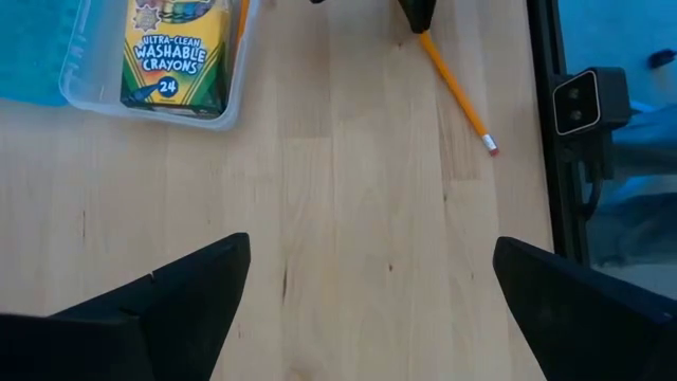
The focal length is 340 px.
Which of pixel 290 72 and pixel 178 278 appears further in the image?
pixel 290 72

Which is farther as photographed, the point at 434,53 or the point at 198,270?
the point at 434,53

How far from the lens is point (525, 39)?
1.035ft

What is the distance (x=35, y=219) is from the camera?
276mm

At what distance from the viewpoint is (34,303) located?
26.8 centimetres

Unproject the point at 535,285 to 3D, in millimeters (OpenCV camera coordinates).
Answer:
(49, 23, 86)

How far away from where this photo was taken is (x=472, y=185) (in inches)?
11.58

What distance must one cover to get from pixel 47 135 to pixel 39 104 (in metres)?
0.03

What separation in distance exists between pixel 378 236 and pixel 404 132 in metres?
0.09

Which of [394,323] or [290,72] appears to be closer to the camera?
[394,323]

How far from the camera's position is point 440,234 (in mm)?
287

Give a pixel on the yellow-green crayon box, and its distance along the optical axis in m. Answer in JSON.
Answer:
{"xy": [176, 55], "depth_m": 0.258}

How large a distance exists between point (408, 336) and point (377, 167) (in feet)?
0.46

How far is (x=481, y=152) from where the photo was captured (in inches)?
11.75

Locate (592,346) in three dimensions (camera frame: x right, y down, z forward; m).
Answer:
(0.052, 0.031, 0.069)

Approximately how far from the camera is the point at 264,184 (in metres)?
0.29

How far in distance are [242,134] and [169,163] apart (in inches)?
2.57

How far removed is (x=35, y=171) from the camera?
281 mm
